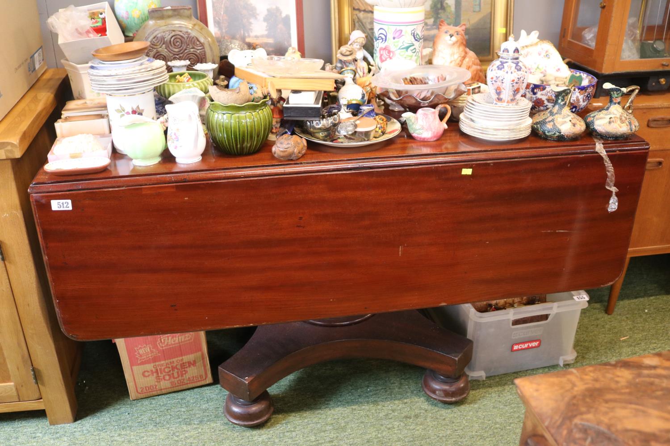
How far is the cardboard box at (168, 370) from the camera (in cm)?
185.5
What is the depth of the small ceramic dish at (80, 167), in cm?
139.1
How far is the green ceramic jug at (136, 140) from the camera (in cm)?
141.3
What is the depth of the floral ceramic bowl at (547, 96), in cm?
165.6
